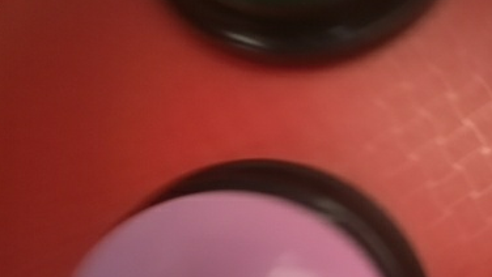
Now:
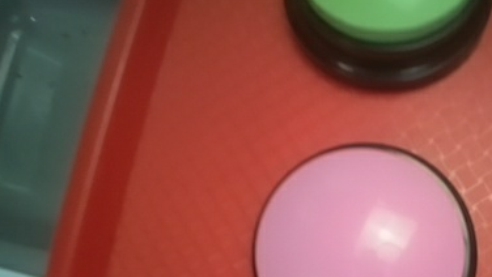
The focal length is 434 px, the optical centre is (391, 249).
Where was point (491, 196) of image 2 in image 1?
[467, 237]
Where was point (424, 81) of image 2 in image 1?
[360, 49]
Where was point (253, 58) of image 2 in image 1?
[93, 18]
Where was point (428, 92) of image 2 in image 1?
[368, 66]
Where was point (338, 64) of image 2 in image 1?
[215, 24]
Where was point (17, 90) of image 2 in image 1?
out of view
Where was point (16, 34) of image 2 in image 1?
out of view
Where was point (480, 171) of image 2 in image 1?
[451, 197]
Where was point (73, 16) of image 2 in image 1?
out of view
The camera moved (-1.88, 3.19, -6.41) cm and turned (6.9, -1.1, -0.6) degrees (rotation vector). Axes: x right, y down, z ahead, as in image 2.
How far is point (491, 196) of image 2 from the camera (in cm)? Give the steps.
Same point in image 1: (467, 237)
Lens distortion: small
With the camera's turn undone = (467, 237) rotated by (-6.9, 1.1, 0.6) degrees = (476, 290)
Disparity in y = 290 - 196 = 94 px
Pixels from centre = 290 - 249 = 41 px
Depth = (focal length × move down - pixels from centre × move ahead) / disparity = (434 × 3.19 - 41 × (-6.41)) / 94 = (1384.46 - (-262.81)) / 94 = 1647.27 / 94 = 17.5 cm
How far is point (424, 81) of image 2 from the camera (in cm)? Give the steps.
Same point in image 1: (360, 49)
Lens distortion: small
With the camera's turn undone = (360, 49) rotated by (-6.9, 1.1, 0.6) degrees = (371, 109)
Disparity in x = 371 - 424 = -53 px
Pixels from centre = 371 - 391 = -20 px
Depth = (focal length × move right - pixels from centre × move ahead) / disparity = (434 × (-1.88) - (-20) × (-6.41)) / (-53) = (-815.92 - 128.2) / (-53) = -944.12 / (-53) = 17.8 cm
